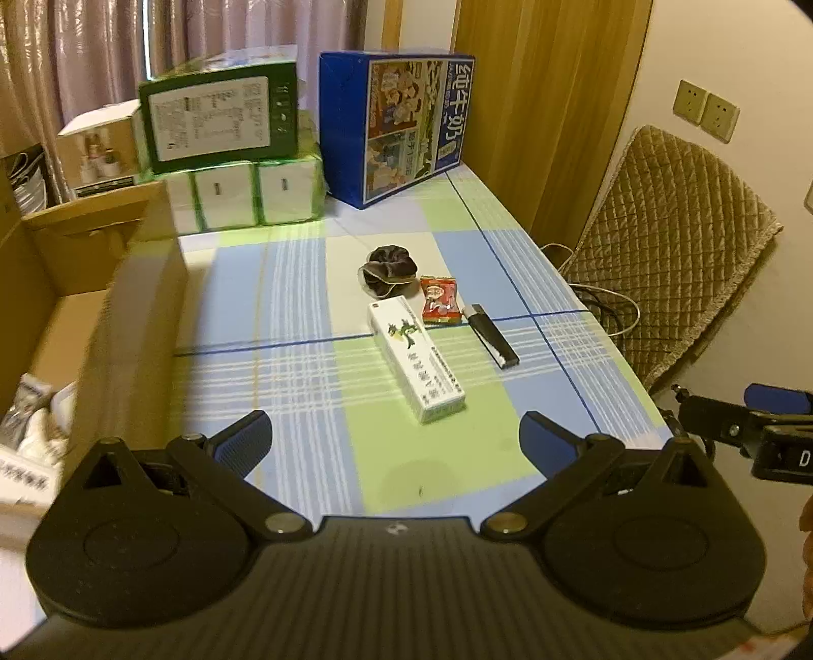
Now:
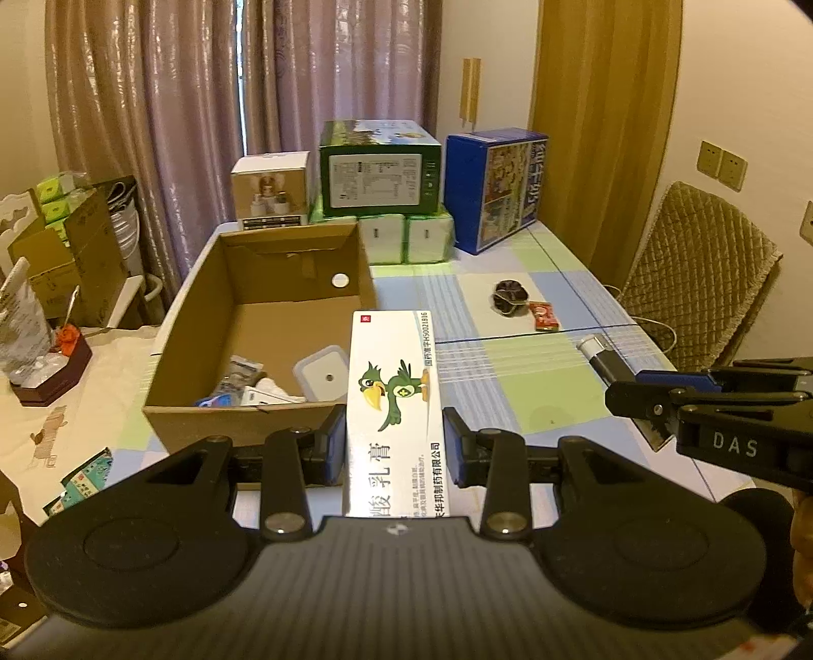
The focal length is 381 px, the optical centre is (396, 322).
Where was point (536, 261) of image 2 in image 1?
[448, 216]
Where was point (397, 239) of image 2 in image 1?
[246, 194]
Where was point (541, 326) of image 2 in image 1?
[433, 317]
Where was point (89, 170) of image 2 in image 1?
[4, 141]
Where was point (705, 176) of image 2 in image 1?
[683, 122]
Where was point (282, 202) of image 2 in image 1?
[111, 162]
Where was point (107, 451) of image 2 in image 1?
out of view
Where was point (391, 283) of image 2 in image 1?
[233, 255]
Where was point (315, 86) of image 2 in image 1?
[226, 26]
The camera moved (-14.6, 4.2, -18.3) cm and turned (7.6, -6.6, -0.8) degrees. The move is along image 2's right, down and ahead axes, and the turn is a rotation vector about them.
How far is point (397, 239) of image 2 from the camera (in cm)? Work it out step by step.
Same point in image 1: (246, 194)
Lens distortion: too large to triangulate
Estimated depth ~ 68.5 cm
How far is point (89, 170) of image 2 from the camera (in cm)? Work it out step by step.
Same point in image 1: (4, 141)
Lens distortion: too large to triangulate
Estimated depth ~ 131.8 cm
